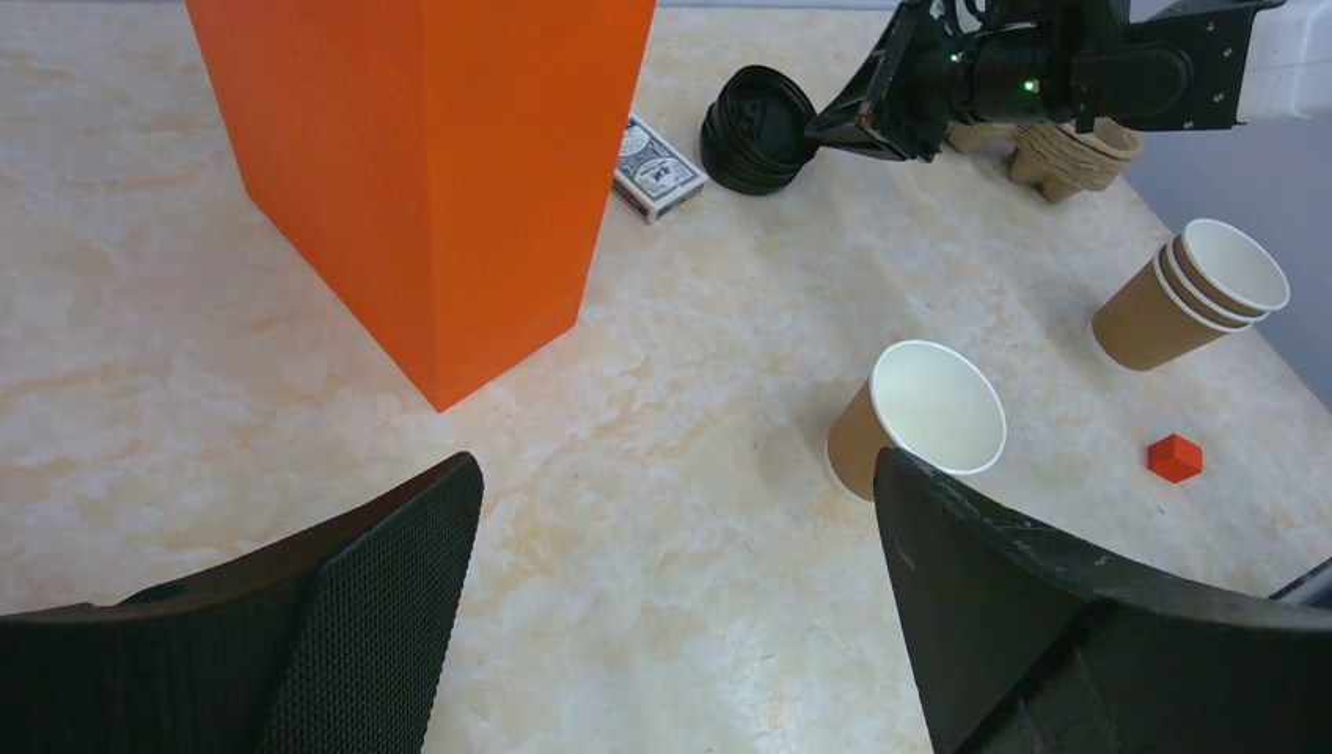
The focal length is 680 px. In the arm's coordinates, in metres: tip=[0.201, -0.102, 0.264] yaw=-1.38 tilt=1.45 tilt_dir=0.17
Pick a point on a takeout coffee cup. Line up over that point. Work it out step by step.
Takeout coffee cup: pixel (922, 409)
Spot straight below the gripper: (558, 669)
Error right in the image ≈ 0.215 m
Error up in the image ≈ 0.161 m
Image right, in the arm's axes = (cos(yaw), sin(yaw)) = (cos(-1.38), sin(-1.38)) = (0.190, -0.982)
Image up, in the arm's axes = (-sin(yaw), cos(yaw)) = (0.982, 0.190)
Move = error right × image right + error up × image up = 0.215 × (0.190, -0.982) + 0.161 × (0.982, 0.190) = (0.199, -0.181) m
New position = tip + move = (0.201, -0.102) + (0.199, -0.181) = (0.400, -0.283) m
Distance to move = √(0.199² + (-0.181)²) = 0.269 m
Lined up to begin with (within 0.02 m)? 0.269 ≥ 0.02, so no
